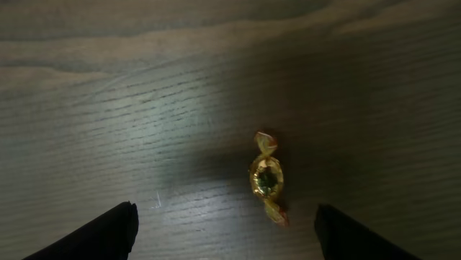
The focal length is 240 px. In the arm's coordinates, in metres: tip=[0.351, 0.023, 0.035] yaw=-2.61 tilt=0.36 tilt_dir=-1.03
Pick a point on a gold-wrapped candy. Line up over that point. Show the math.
Gold-wrapped candy: at (266, 174)
Spot straight below the gripper: (230, 169)
Offset right in the picture ≈ 0.021 m
Offset up in the picture ≈ 0.002 m
Picture right, in the arm's axes = (cos(yaw), sin(yaw)) = (cos(-2.61), sin(-2.61)) = (-0.862, -0.507)
Picture up, in the arm's axes = (-sin(yaw), cos(yaw)) = (0.507, -0.862)
Move = offset right · picture right + offset up · picture up = 0.021 · (-0.862, -0.507) + 0.002 · (0.507, -0.862) = (-0.017, -0.012) m
Target = tip + move = (0.351, 0.023) + (-0.017, -0.012) = (0.334, 0.011) m
Distance to move = √((-0.017)² + (-0.012)²) = 0.021 m
Lined up to begin with (within 0.02 m)? 0.021 ≥ 0.02, so no
